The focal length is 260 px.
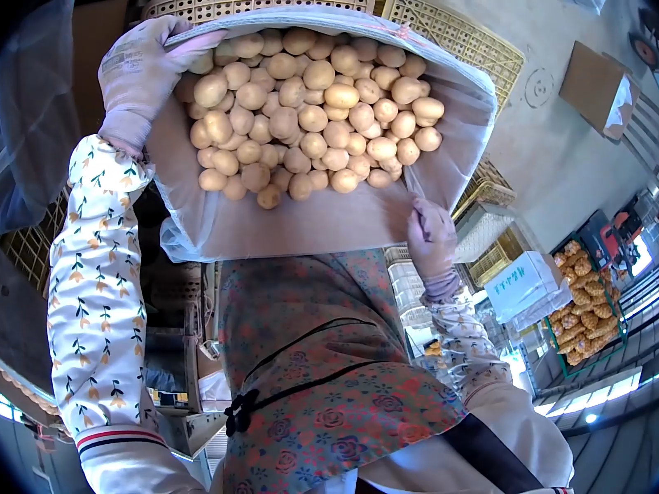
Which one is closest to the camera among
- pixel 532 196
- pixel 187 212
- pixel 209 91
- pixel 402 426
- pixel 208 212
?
pixel 402 426

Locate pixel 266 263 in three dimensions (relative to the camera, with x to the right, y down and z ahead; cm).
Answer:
(-11.9, 3.1, 47.1)

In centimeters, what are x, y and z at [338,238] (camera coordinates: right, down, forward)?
(1.6, -1.4, 42.3)

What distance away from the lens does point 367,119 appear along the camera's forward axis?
370mm

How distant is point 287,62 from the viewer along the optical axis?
0.291m

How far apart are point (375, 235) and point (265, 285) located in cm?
22.0

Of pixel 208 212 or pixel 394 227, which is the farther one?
pixel 394 227

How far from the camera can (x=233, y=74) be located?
11.04 inches

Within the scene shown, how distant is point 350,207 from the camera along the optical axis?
0.476 m

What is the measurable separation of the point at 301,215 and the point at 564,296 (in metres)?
2.032

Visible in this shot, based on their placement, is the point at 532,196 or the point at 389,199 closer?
the point at 389,199

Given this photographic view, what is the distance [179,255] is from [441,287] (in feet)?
1.392

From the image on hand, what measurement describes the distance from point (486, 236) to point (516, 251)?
0.709 metres

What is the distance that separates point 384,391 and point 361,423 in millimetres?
42

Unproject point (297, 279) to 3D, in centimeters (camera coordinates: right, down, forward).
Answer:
(-6.1, 6.3, 48.7)

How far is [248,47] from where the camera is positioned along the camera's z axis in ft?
0.753

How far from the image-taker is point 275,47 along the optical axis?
0.883 feet

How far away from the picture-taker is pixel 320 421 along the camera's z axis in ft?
0.532

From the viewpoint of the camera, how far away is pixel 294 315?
0.384m

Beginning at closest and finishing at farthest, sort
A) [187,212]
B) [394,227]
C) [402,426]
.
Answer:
[402,426] < [187,212] < [394,227]

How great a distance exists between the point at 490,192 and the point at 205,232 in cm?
121.3

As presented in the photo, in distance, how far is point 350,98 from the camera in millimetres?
339

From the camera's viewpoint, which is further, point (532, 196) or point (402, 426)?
point (532, 196)
